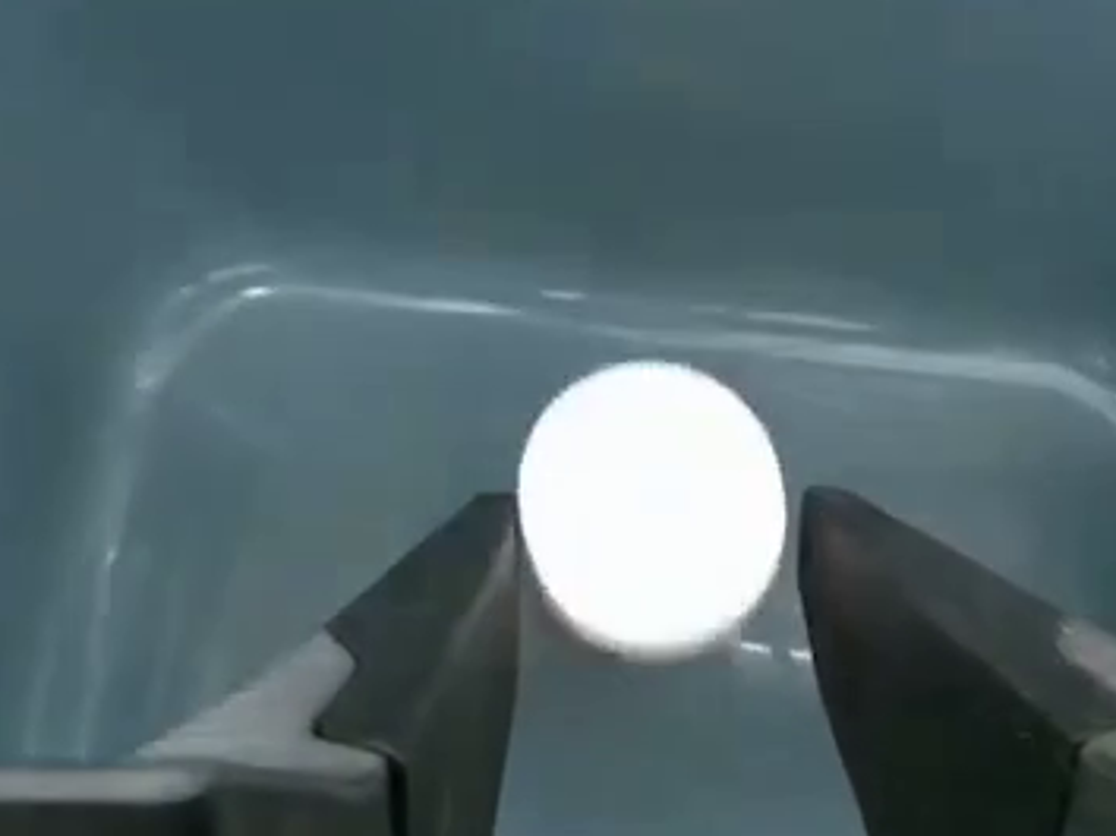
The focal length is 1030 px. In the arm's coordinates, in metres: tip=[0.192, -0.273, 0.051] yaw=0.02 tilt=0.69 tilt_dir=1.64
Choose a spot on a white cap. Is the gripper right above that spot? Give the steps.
White cap: at (654, 509)
Spot straight below the gripper: (683, 544)
Gap right in the picture ~ -0.003 m
Gap up in the picture ~ 0.002 m
Picture right, in the arm's axes = (cos(yaw), sin(yaw)) = (cos(0.02), sin(0.02)) = (1.000, 0.020)
Picture up, in the arm's axes = (-sin(yaw), cos(yaw)) = (-0.020, 1.000)
Move = gap right * picture right + gap up * picture up = -0.003 * (1.000, 0.020) + 0.002 * (-0.020, 1.000) = (-0.003, 0.002) m
Goal = tip + move = (0.192, -0.273) + (-0.003, 0.002) = (0.189, -0.271) m
Length of the move = sqrt((-0.003)**2 + 0.002**2) = 0.004 m
Lined up (within 0.02 m)? 0.004 < 0.02, so yes
